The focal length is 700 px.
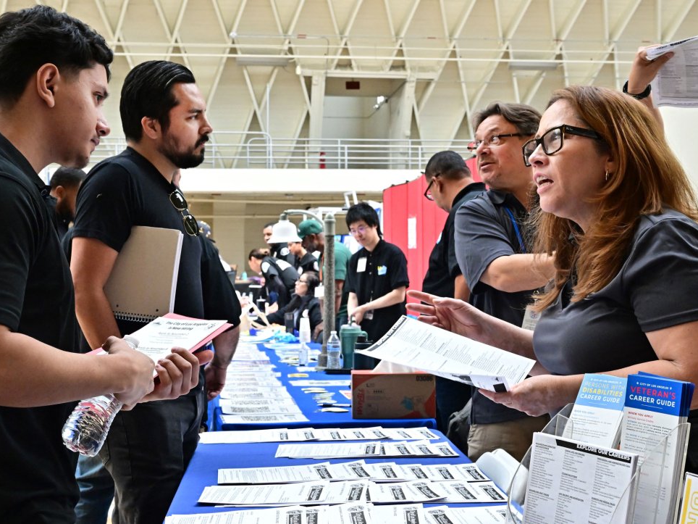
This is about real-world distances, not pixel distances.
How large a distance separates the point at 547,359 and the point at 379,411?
1.06 m

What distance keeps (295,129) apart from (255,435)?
1651 cm

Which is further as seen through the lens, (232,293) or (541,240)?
(232,293)

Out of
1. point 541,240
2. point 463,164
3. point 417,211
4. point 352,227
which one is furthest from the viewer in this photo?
point 417,211

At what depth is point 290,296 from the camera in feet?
22.7

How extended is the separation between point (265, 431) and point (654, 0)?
18.0 m

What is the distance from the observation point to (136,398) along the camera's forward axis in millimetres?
1204

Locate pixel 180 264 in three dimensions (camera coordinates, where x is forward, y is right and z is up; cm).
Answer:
(199, -47, -1)

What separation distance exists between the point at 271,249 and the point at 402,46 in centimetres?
1075

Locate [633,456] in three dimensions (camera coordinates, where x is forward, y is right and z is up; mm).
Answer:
(801, 332, -226)

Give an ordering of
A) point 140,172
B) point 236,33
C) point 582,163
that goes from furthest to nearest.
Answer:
1. point 236,33
2. point 140,172
3. point 582,163

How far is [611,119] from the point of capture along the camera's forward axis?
4.31 feet

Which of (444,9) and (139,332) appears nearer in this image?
(139,332)

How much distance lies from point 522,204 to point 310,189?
13336 millimetres

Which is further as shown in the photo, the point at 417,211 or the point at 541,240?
the point at 417,211

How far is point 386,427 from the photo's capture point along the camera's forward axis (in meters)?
2.34

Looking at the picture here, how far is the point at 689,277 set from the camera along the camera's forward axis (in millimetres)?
1095

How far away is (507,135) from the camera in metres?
2.31

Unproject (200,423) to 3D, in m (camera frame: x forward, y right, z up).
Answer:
(2.09, -0.44, -0.48)

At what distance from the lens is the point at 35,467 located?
3.69 ft

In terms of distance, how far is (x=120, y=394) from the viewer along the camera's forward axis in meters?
1.18

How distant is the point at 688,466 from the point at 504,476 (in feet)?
1.81

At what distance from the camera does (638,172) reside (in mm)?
1273
